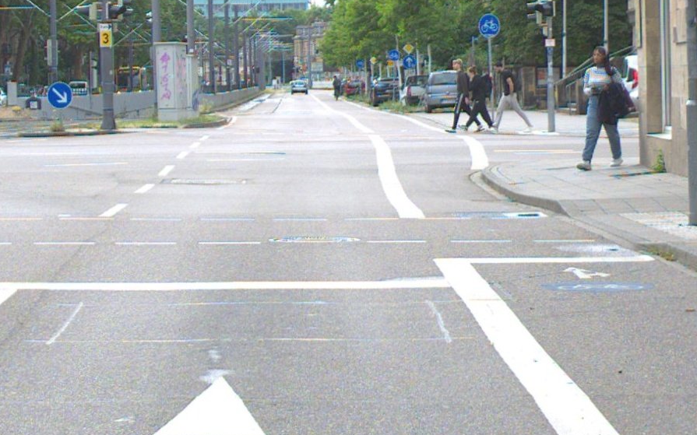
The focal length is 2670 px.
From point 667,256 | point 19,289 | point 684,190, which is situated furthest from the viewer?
point 684,190

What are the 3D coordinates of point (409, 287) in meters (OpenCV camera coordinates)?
(0.40, 0.46, 17.70)

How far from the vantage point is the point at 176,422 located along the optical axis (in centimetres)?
1146

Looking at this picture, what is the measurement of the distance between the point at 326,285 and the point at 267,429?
6.80 metres

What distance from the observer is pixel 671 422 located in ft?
37.5

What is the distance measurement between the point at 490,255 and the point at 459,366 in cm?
704

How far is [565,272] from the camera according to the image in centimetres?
1883

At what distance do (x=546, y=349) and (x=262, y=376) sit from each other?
1.82 metres

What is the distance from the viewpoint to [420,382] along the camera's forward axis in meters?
12.8

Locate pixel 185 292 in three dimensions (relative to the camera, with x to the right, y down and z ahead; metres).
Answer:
(-1.07, 0.49, 17.54)

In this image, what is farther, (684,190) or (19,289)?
(684,190)

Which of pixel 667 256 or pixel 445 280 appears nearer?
pixel 445 280

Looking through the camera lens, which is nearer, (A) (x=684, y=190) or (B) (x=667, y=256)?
(B) (x=667, y=256)

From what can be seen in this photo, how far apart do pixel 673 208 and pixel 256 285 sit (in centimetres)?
932

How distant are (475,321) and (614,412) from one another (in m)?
3.91

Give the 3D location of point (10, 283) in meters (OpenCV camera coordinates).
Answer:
(-2.30, 0.45, 18.15)

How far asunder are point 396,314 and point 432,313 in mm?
233

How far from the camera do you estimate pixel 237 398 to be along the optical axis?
12.2 metres

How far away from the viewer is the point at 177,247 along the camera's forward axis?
846 inches

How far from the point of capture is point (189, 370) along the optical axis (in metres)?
13.4

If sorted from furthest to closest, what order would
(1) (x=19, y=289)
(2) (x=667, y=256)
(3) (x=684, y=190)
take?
1. (3) (x=684, y=190)
2. (2) (x=667, y=256)
3. (1) (x=19, y=289)

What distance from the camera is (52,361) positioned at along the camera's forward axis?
540 inches

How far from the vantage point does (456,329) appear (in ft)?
50.0
